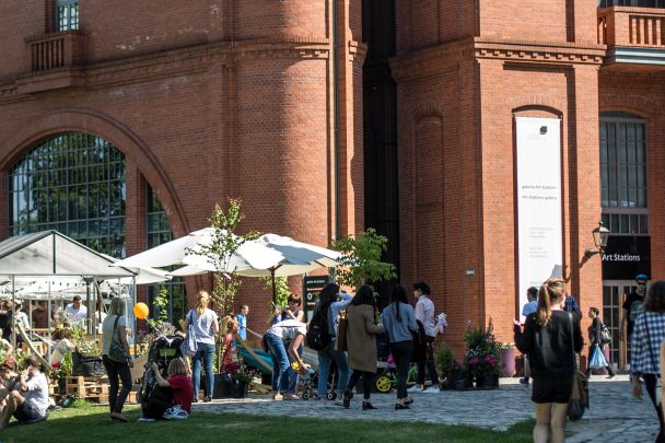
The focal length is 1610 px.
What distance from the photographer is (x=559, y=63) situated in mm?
36150

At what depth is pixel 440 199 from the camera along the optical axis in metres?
36.3

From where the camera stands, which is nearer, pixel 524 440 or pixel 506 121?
pixel 524 440

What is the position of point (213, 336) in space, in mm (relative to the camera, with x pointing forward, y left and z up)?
(24024, 1775, -1717)

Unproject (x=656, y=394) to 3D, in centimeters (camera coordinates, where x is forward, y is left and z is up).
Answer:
(1498, -293, -157)

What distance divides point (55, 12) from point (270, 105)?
810cm

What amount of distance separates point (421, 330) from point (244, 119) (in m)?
11.2

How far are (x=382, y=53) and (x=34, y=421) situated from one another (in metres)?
18.3

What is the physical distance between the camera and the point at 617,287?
37350 mm

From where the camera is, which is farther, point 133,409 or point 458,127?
point 458,127

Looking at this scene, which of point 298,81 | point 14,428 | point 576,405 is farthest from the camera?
point 298,81

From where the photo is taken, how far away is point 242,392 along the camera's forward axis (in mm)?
24652

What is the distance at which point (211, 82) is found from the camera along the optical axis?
115ft

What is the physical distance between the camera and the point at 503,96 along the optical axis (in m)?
35.4

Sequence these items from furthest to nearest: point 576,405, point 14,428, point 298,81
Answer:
point 298,81 > point 14,428 > point 576,405

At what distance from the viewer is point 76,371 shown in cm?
2435

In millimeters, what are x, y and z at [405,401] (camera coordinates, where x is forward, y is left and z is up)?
(20990, -928, -2329)

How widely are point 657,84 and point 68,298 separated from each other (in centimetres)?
1465

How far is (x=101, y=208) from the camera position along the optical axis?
38.4 metres

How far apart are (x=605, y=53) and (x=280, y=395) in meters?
15.3

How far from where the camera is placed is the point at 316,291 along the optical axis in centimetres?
3392

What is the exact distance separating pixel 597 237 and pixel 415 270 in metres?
4.13

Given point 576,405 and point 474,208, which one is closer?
point 576,405
